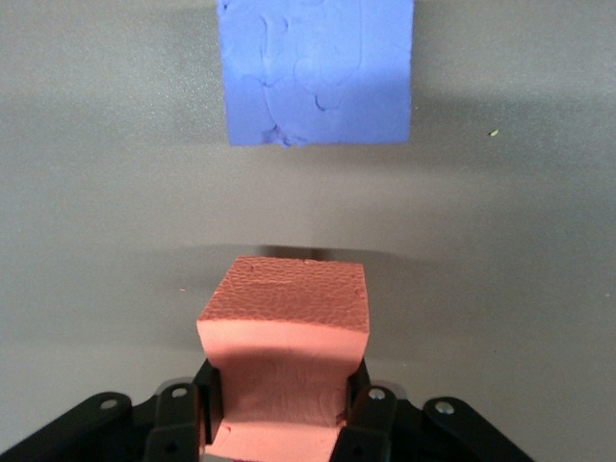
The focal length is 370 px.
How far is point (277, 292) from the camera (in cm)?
14.7
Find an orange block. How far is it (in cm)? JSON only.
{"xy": [286, 303], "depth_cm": 13.8}
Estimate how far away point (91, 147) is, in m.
0.188
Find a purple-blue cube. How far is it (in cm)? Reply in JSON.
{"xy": [317, 70], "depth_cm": 11.8}
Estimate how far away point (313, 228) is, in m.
0.194
